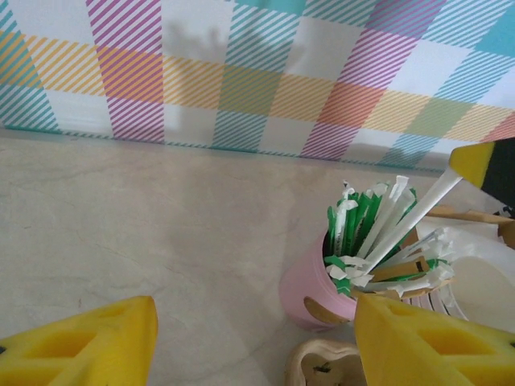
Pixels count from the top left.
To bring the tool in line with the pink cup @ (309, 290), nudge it right.
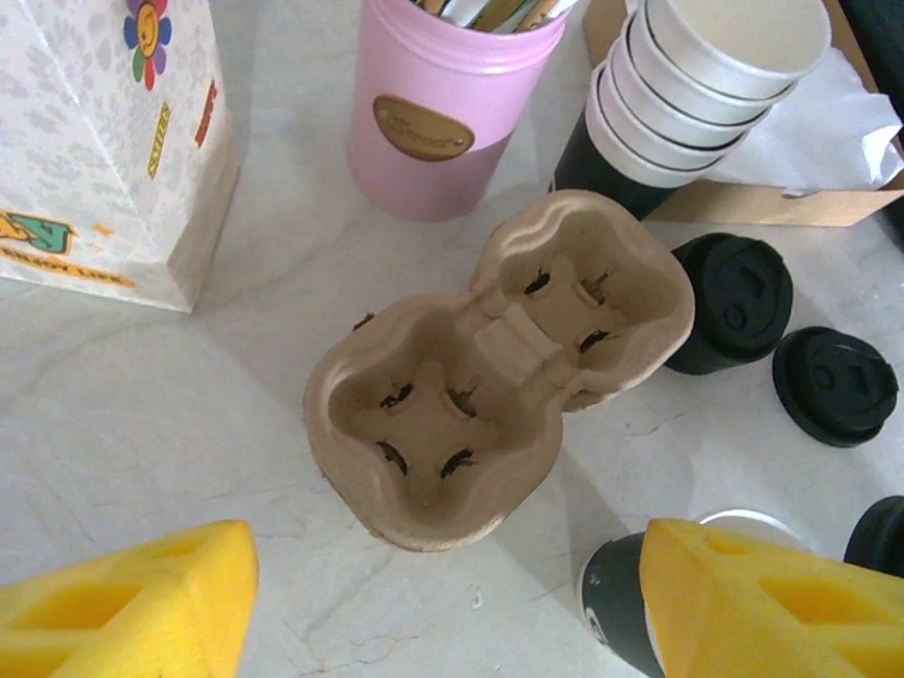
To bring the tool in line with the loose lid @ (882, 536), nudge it right.
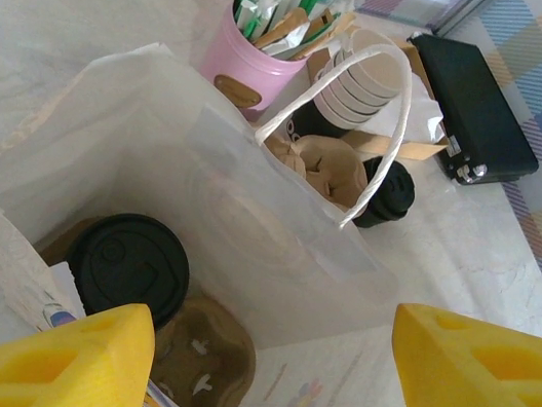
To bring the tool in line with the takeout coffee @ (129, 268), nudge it left.
